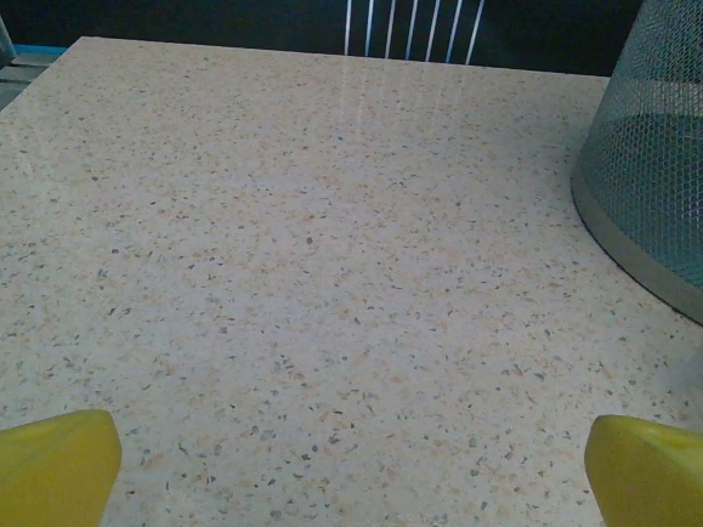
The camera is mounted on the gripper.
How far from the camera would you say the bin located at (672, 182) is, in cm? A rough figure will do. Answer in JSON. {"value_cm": 22}
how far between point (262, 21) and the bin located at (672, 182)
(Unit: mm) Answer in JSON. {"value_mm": 340}
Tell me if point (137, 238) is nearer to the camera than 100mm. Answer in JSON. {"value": false}
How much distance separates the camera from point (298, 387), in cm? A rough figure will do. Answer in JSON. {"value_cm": 19}
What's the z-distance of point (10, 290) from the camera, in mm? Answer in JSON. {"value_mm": 213}
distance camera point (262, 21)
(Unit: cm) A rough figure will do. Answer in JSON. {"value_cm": 41}
